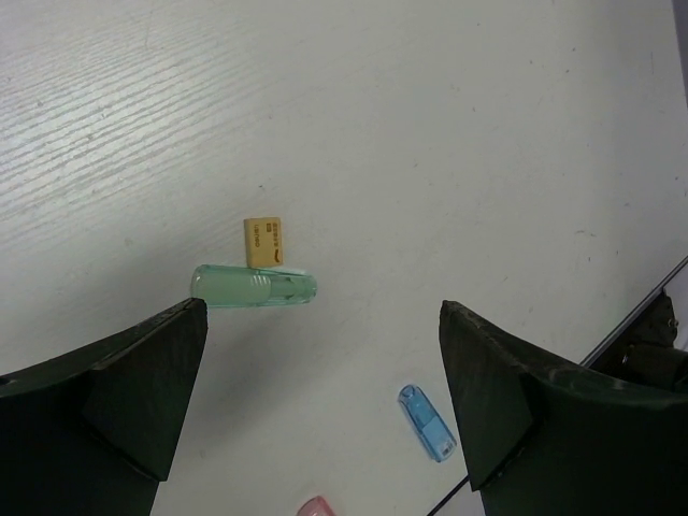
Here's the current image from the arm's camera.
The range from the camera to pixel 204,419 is 28.8 cm.
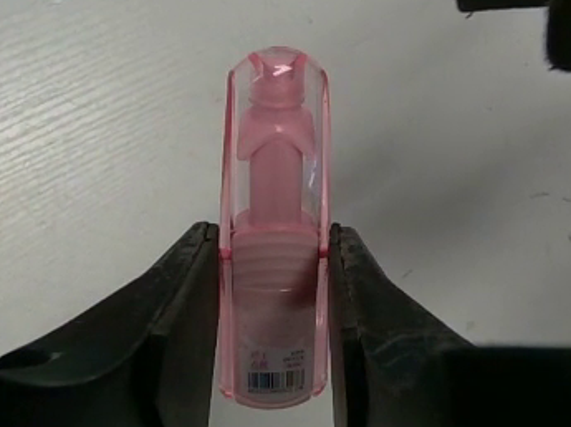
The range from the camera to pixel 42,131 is 31.7 cm.
